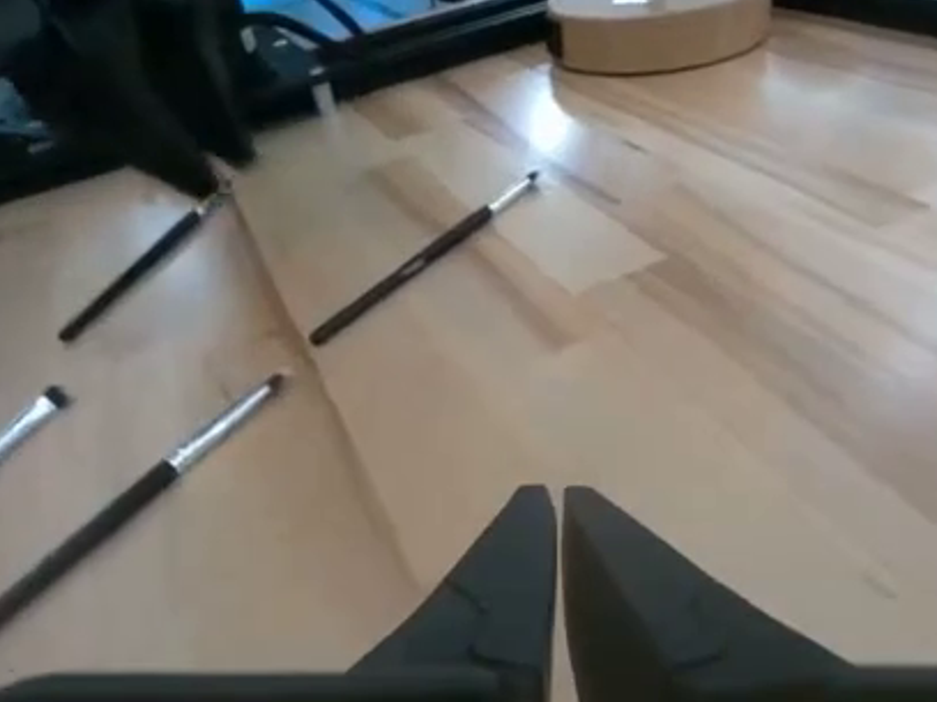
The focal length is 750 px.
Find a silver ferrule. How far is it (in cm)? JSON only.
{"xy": [212, 433], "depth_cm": 23.7}
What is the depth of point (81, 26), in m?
0.26
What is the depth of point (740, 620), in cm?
6.7
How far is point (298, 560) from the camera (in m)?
0.19
